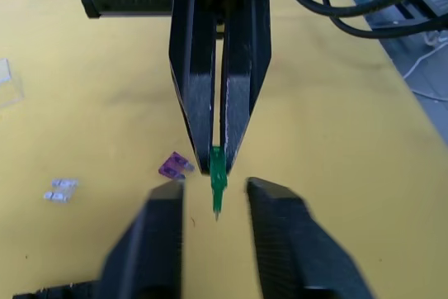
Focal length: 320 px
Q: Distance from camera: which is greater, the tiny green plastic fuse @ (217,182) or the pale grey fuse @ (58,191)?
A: pale grey fuse
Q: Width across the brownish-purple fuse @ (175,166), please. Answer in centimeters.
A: 1.8
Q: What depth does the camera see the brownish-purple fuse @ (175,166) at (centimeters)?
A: 22.1
